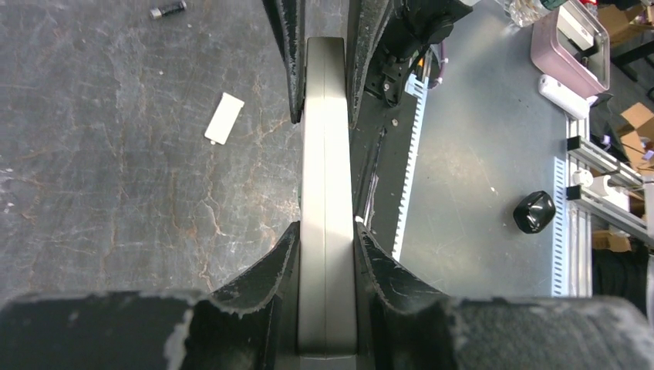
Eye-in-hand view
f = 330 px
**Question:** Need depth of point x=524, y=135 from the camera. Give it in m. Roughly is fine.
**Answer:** 0.64 meters.

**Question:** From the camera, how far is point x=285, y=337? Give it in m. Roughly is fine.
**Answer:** 0.08 meters.

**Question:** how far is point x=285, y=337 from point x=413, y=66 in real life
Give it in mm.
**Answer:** 515 millimeters.

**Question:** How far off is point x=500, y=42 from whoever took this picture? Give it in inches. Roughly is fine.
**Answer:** 26 inches.

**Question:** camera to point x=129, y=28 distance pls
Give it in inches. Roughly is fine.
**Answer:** 14 inches.

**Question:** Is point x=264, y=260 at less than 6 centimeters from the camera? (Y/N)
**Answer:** N.

